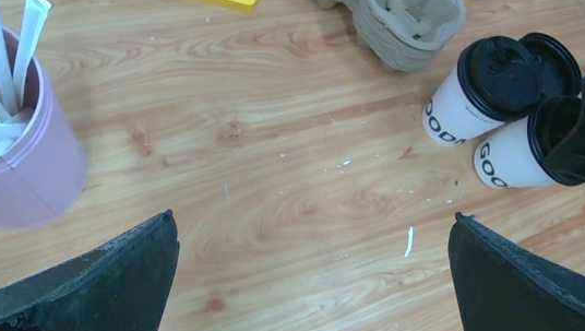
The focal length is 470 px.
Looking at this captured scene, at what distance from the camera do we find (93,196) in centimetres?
43.7

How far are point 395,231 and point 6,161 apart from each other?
0.354m

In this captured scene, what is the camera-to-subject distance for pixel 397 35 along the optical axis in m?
0.474

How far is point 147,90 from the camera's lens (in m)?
0.483

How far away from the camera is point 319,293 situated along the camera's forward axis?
45.3cm

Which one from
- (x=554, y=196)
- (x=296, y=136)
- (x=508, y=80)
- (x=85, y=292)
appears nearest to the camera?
(x=85, y=292)

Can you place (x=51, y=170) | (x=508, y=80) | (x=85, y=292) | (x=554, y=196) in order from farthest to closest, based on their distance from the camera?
(x=554, y=196), (x=508, y=80), (x=51, y=170), (x=85, y=292)

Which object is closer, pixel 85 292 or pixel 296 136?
pixel 85 292

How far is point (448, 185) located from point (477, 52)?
15.5cm

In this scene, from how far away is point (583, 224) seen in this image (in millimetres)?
552

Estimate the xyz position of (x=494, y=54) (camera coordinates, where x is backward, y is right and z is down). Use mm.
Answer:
(-448, 197, -108)

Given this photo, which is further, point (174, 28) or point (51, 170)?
point (174, 28)

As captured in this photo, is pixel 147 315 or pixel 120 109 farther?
pixel 120 109

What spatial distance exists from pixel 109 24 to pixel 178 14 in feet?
0.234

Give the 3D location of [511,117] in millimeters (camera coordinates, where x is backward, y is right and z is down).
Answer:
(-441, 210, -46)

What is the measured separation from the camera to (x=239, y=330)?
0.426 metres

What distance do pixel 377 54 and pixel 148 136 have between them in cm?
25.4

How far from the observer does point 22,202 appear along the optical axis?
1.178ft

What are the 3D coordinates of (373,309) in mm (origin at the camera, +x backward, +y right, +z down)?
(-460, 81, 142)

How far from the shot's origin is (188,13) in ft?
1.715

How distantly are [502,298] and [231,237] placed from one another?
366 mm

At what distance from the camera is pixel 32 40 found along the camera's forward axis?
0.927ft

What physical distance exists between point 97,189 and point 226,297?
0.504 ft
